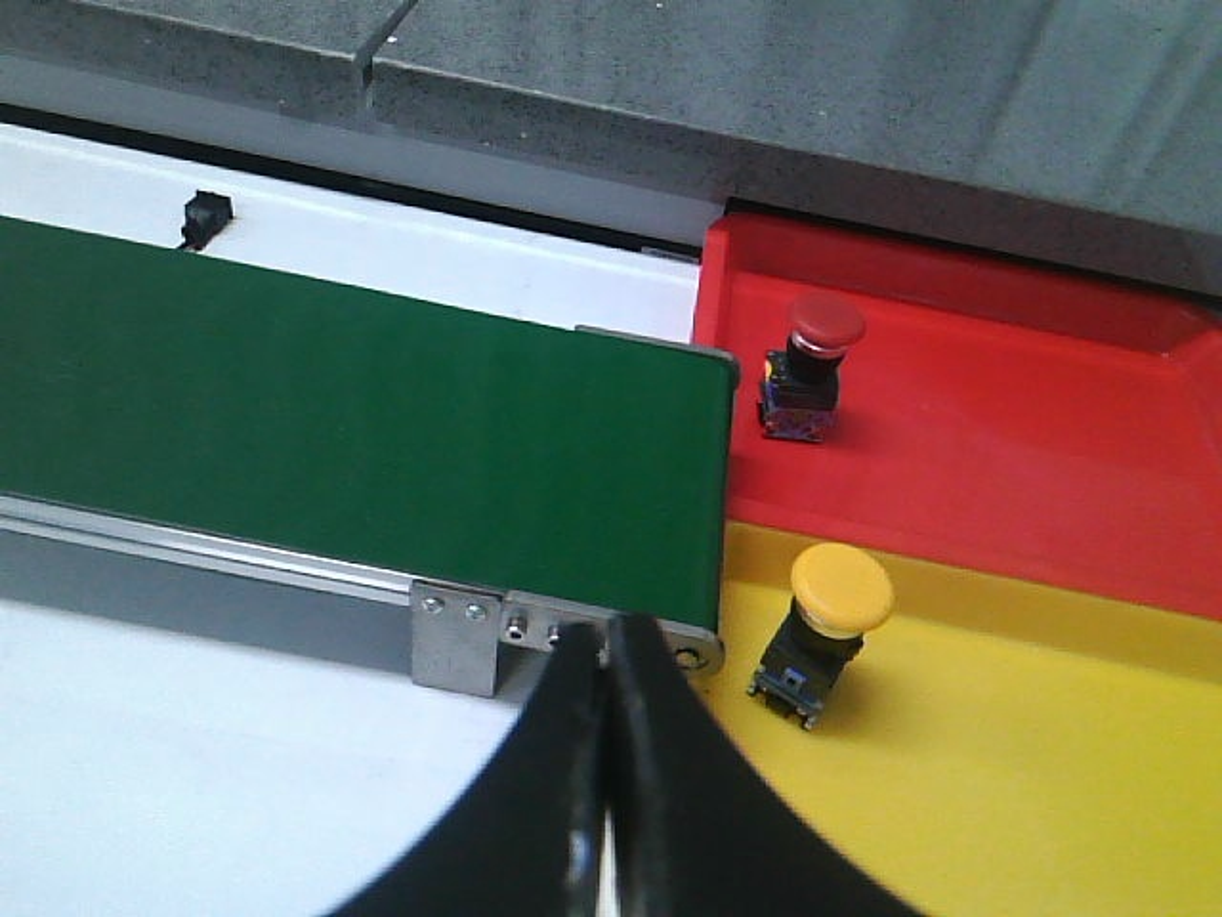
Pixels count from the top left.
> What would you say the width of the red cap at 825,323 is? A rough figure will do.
36 mm
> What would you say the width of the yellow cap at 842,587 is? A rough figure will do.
36 mm
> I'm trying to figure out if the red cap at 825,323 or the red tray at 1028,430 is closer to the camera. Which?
The red cap
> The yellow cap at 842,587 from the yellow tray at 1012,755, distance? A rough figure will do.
120 mm
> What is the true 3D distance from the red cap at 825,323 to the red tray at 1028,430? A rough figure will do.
162 mm
